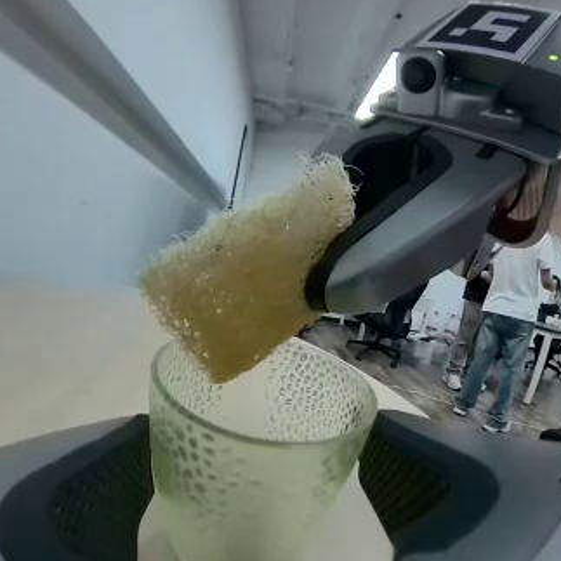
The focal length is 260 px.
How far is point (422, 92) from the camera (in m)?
0.10
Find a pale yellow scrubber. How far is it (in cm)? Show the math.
Location: (223, 289)
Edges: (172, 333), (353, 204)
Size in pixels = √((353 − 172)² + (333 − 204)²) = 222 px
Actual size ≈ 6.7 cm
Depth = focal length × actual size / size in pixels = 260 × 6.7 / 222 = 7.8 cm
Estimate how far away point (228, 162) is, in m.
2.65
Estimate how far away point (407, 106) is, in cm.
11.0
